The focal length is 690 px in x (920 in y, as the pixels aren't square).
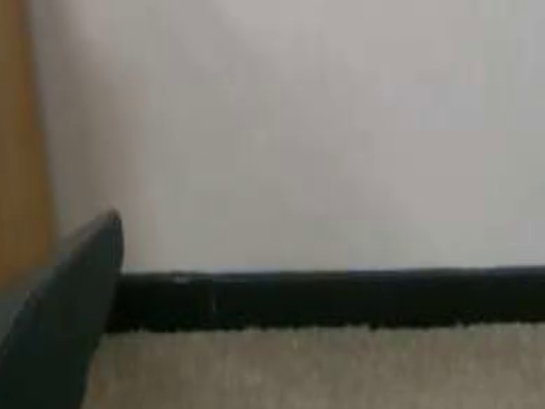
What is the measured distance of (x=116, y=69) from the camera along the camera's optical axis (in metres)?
0.673

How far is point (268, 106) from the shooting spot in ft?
2.215

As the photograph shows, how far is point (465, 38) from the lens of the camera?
633 mm

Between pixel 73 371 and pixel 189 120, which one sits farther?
pixel 189 120

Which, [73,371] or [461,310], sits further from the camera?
[461,310]

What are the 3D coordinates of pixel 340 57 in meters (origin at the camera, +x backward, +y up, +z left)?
(-0.651, 0.106, -0.066)

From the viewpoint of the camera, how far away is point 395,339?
73.7cm

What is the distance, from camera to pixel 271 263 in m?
0.741

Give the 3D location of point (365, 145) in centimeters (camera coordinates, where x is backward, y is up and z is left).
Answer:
(-68.2, 4.4, -9.5)

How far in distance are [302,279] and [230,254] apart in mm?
79

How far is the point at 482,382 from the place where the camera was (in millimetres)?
683

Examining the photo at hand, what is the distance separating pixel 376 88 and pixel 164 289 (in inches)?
11.12

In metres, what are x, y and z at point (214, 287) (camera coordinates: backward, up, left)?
(-0.752, -0.065, 0.059)

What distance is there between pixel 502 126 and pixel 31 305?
621 mm

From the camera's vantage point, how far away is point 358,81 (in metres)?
0.658

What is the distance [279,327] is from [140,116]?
227mm

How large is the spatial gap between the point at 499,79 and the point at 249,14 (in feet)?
0.805

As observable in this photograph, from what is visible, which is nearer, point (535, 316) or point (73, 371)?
point (73, 371)

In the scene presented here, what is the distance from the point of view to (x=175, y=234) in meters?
0.736

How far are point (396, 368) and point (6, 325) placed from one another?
640mm

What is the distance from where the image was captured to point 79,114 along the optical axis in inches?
27.32
